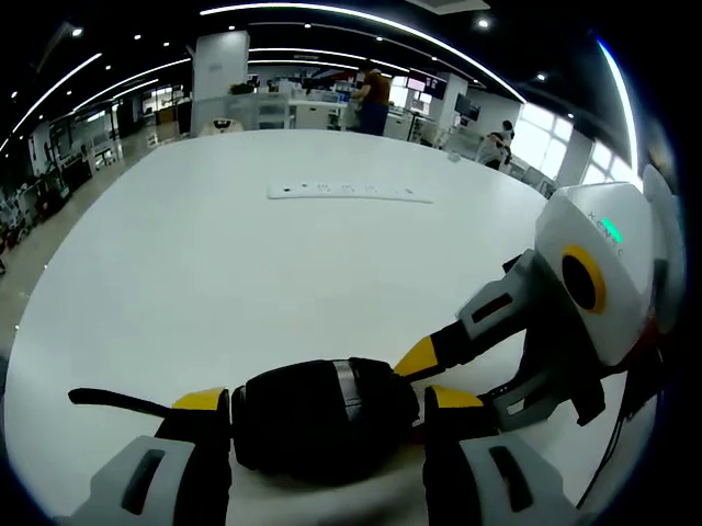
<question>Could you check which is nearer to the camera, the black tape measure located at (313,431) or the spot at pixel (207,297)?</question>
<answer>The black tape measure located at (313,431).</answer>
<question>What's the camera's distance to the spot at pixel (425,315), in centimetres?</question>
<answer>21.4 centimetres.</answer>
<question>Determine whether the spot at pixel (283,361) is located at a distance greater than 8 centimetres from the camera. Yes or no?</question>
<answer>Yes.</answer>
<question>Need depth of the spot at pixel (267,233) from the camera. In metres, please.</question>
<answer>0.267 metres.</answer>
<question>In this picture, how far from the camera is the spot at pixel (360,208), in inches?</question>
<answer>13.4 inches.</answer>
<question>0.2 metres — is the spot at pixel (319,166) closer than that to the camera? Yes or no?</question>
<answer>No.</answer>
